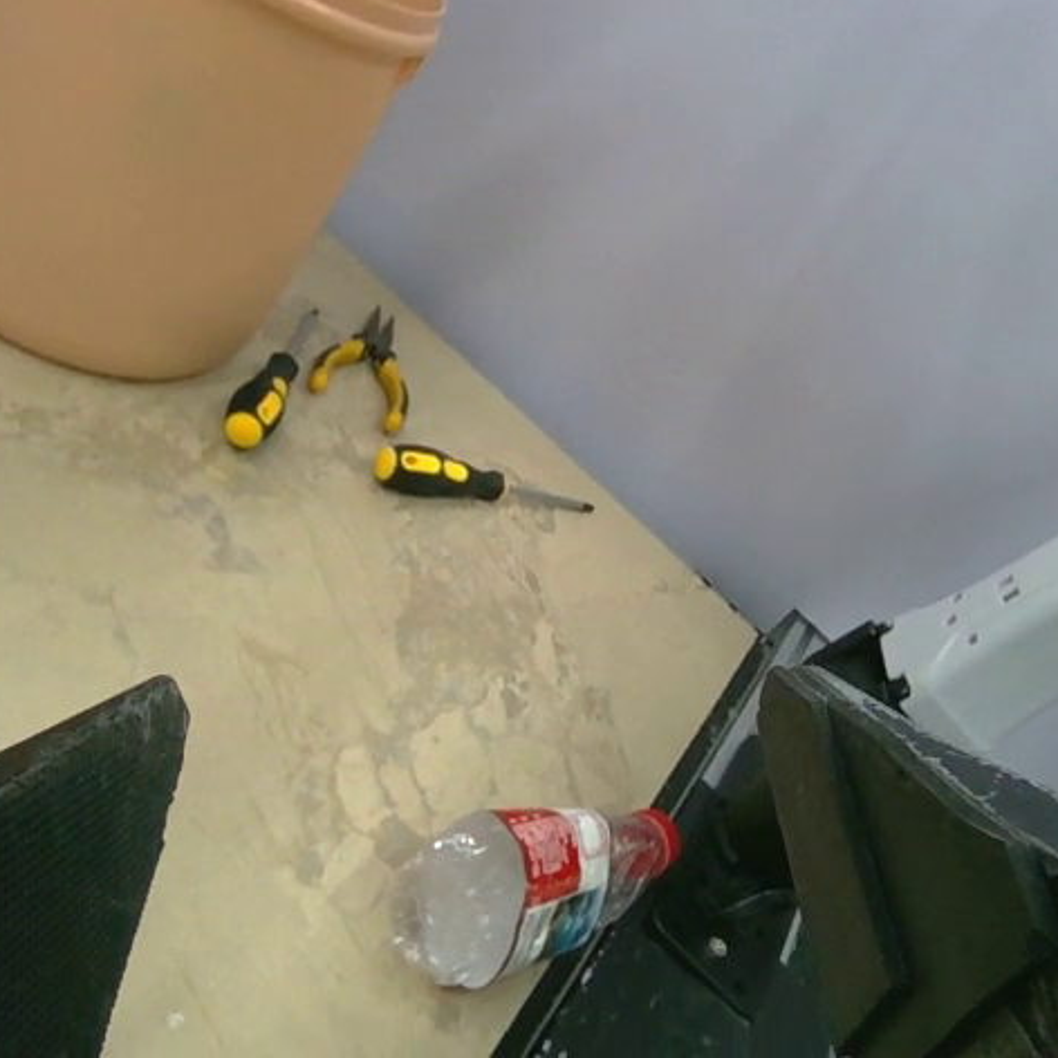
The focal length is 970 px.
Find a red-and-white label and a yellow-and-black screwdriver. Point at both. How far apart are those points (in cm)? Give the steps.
Red-and-white label: pixel (561, 834), depth ≈ 40.3 cm
Yellow-and-black screwdriver: pixel (422, 474), depth ≈ 60.9 cm
Difference across the image ≈ 18.1 cm
Depth difference = 60.9 − 40.3 = 20.6 cm
Distance = √(difference across the image² + depth difference²) = √(18.1² + 20.6²) = 27.4 cm
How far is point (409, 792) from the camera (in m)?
0.455
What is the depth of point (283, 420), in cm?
60.4
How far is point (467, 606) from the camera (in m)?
0.580
